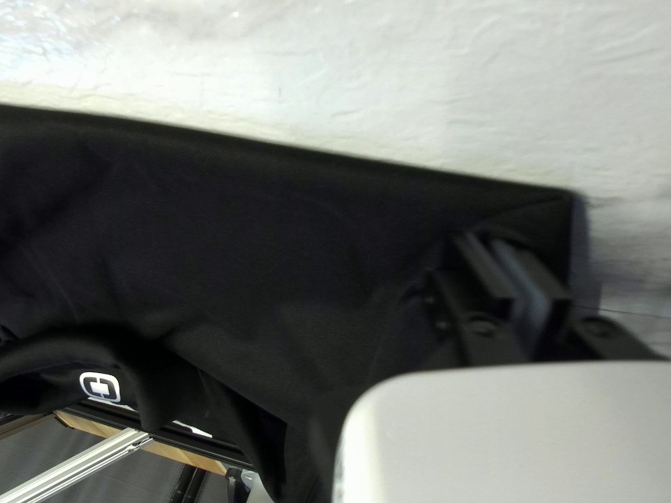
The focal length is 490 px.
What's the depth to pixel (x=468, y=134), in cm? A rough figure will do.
16 cm or so.
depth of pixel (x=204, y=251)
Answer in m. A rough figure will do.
That's 0.23 m.
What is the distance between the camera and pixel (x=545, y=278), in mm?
132 mm.
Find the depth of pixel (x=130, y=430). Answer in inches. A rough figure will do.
The camera is 20 in from pixel (x=130, y=430).
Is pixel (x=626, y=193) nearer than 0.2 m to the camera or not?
yep
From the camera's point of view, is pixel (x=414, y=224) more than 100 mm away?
yep
